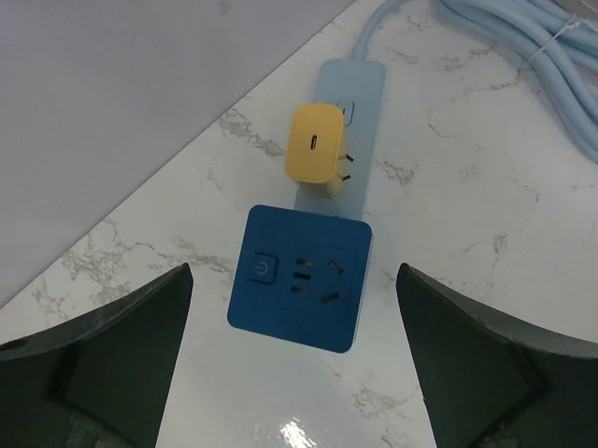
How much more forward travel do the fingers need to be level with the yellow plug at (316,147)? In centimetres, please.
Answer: Looks like 7.2 centimeters.
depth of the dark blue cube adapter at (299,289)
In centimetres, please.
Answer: About 16.6 centimeters.
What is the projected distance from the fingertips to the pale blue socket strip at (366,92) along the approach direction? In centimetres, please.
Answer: 14.2 centimeters along the approach axis.
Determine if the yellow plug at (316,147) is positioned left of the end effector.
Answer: no
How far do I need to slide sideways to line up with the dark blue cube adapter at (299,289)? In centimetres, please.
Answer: Around 0.3 centimeters to the right.
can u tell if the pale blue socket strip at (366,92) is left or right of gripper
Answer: Right.
